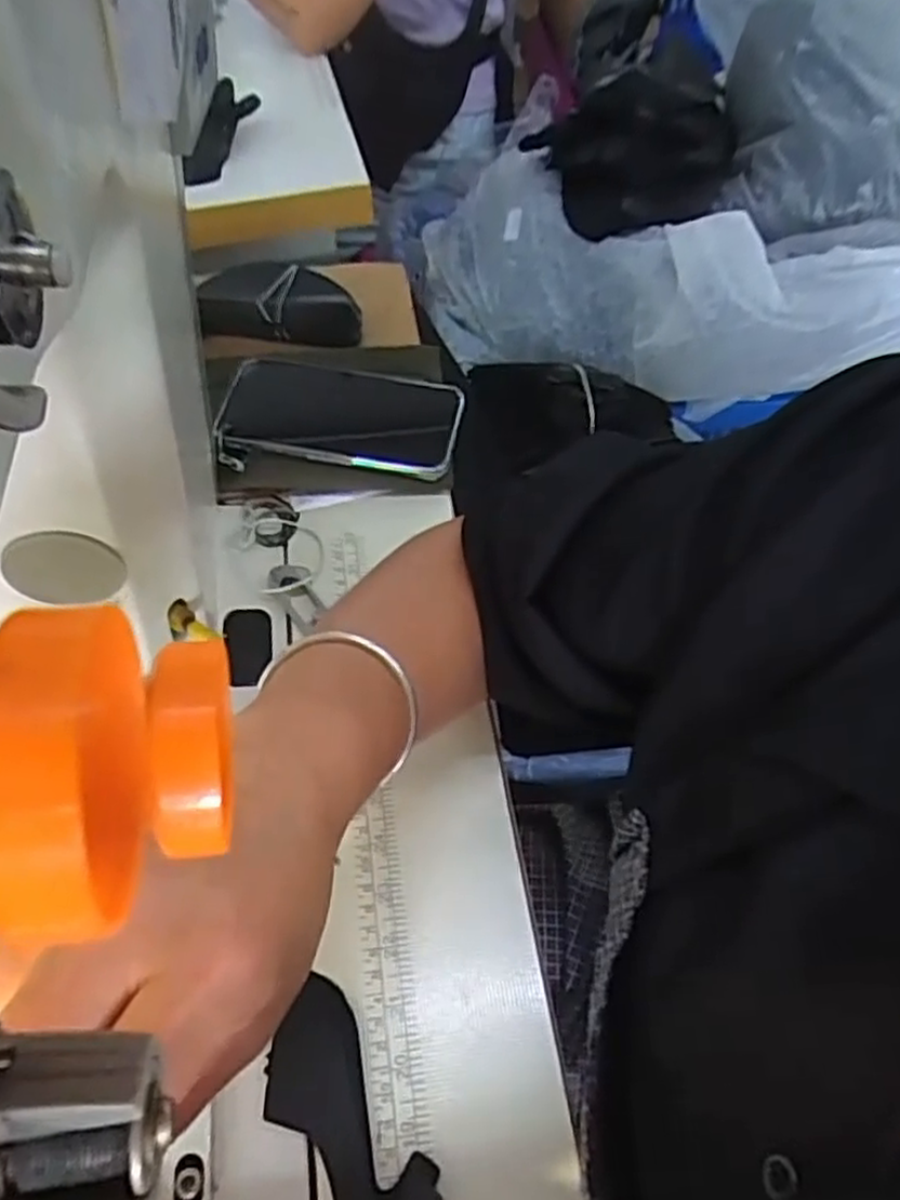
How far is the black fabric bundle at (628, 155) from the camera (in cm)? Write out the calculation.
Edge pixels: (564, 216), (726, 112)
Real span ≈ 18.5 cm
Span in the image = √((726 - 564)² + (216 - 112)²) = 193 px
Focal length ≈ 800 px
Depth = focal length × real span / span in the image = 800 × 18.5 / 193 = 76.7 cm
